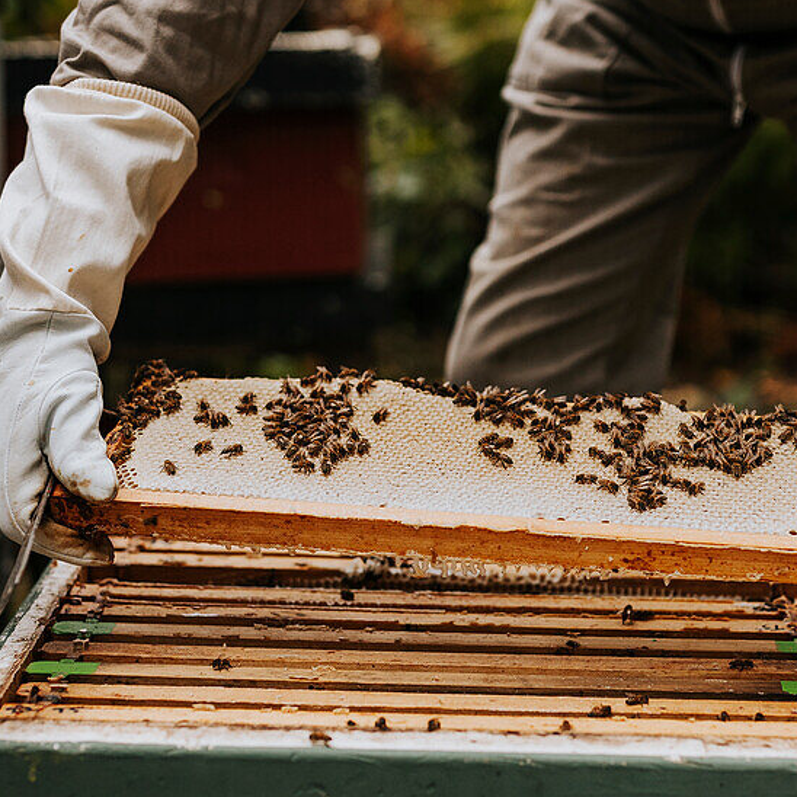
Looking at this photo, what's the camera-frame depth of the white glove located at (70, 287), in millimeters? 1405
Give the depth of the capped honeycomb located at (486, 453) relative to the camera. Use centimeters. 139.1
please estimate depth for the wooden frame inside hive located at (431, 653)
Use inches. 54.3
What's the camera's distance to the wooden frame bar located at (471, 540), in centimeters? 131.9
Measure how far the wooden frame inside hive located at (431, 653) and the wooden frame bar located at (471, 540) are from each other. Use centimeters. 9.3
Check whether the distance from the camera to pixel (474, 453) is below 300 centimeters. yes
